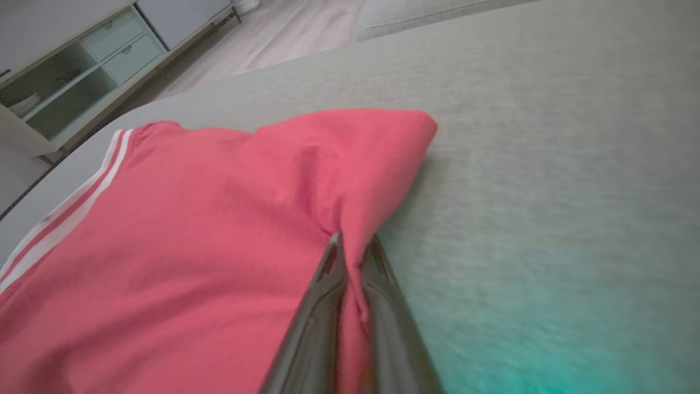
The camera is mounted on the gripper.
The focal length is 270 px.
The direct distance between the surface at (501,312) and the surface at (611,64) works out to 142 mm.
Seen from the camera, the surface at (56,68) lies at a depth of 1430 mm.
The camera sees the surface at (611,64) at a depth of 127 mm.
Along the camera's viewing axis, the surface at (384,159) is 101 mm out.
Between the surface at (615,246) and the surface at (415,191), the greater distance from the camera belongs to the surface at (415,191).
Measured from the camera, the surface at (501,312) is 82 mm away.
From where the picture was taken, the surface at (185,151) is about 154 mm away.
